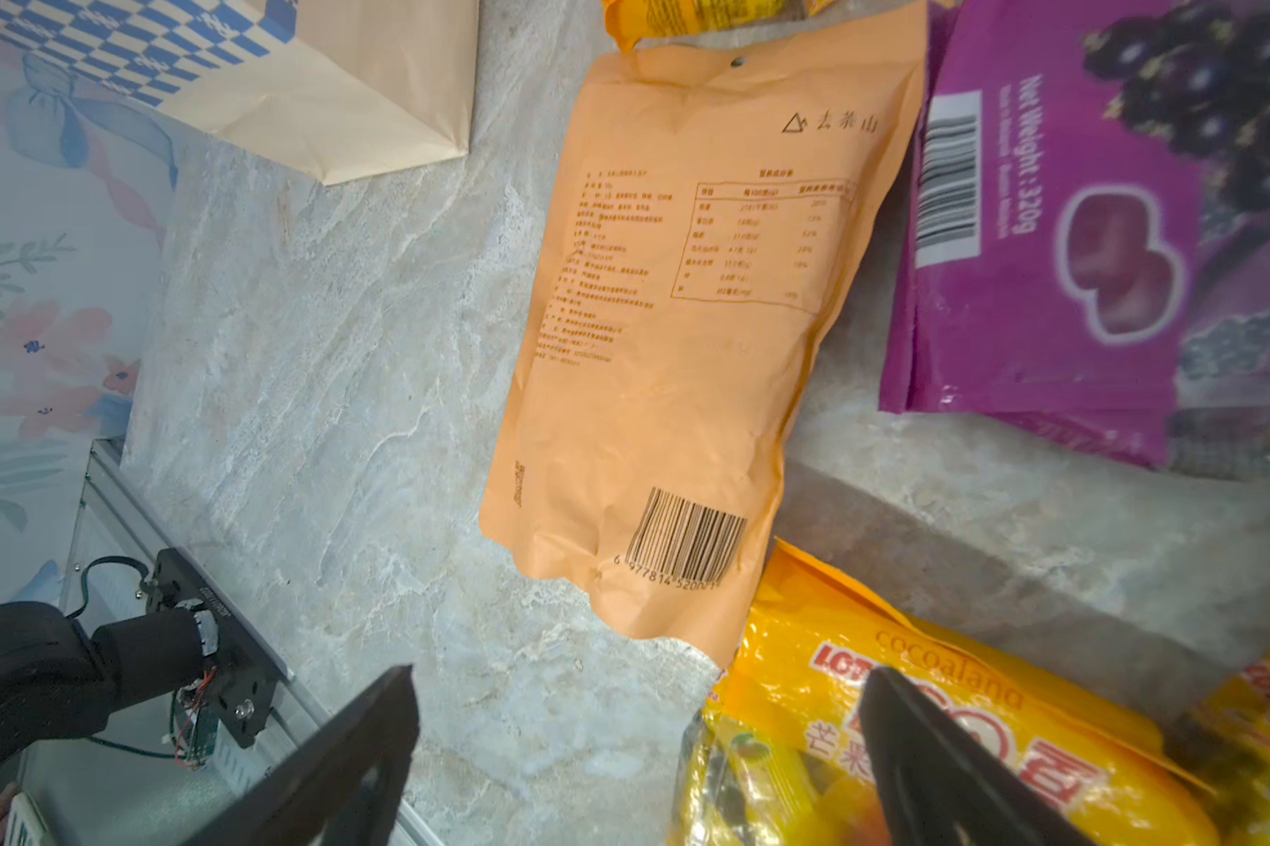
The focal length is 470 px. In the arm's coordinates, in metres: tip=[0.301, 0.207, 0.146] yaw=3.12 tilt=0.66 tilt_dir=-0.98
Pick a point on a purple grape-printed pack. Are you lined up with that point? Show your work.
Purple grape-printed pack: pixel (1062, 240)
Spot straight below the gripper: (756, 578)
Offset right in the picture ≈ 0.091 m
Offset up in the picture ≈ 0.100 m
Picture right, in the arm's axes = (cos(yaw), sin(yaw)) = (cos(3.12), sin(3.12)) = (-1.000, 0.022)
Picture up, in the arm's axes = (-sin(yaw), cos(yaw)) = (-0.022, -1.000)
Move = offset right × picture right + offset up × picture up = 0.091 × (-1.000, 0.022) + 0.100 × (-0.022, -1.000) = (-0.093, -0.098) m
Goal = tip + move = (0.301, 0.207) + (-0.093, -0.098) = (0.208, 0.109) m
Distance to move = √((-0.093)² + (-0.098)²) = 0.135 m
Lined up (within 0.02 m)? 0.135 ≥ 0.02, so no
